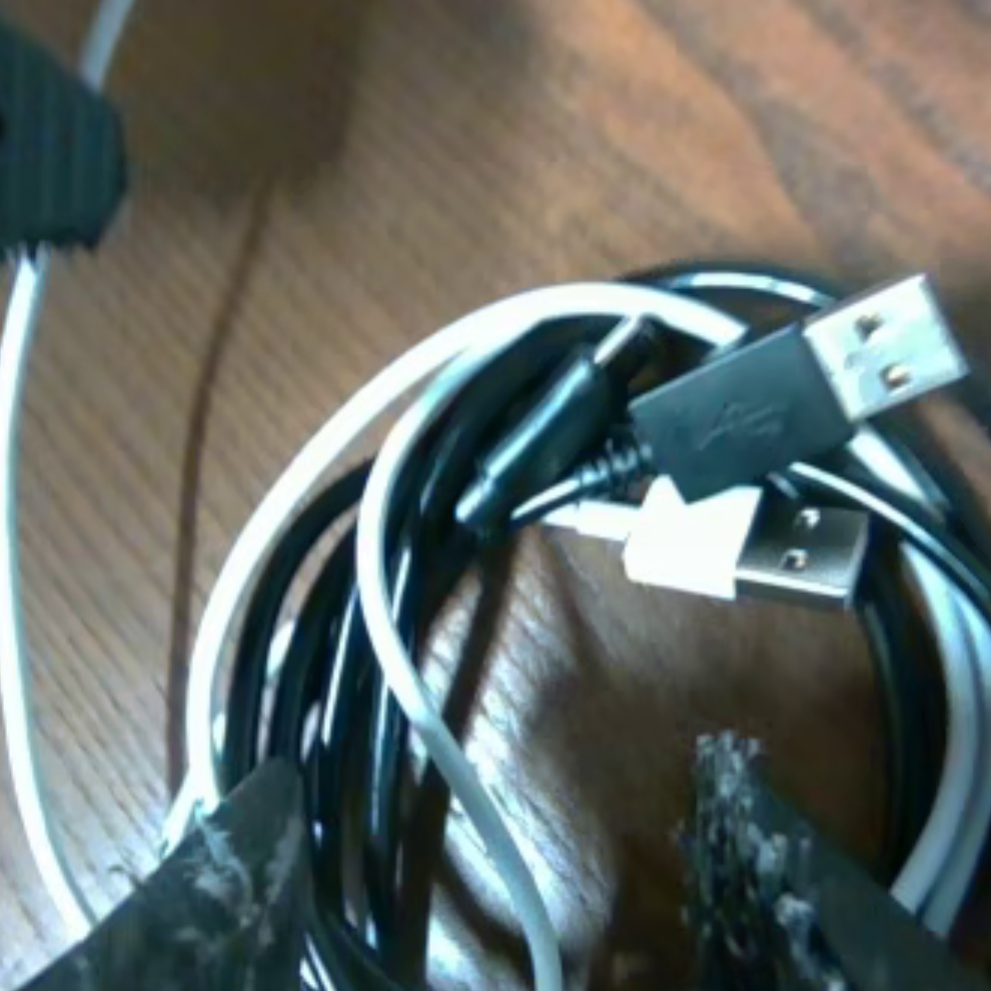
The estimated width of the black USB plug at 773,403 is thirteen millimetres.
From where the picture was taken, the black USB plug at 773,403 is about one hundred four millimetres away.
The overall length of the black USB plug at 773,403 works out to thirty-three millimetres.
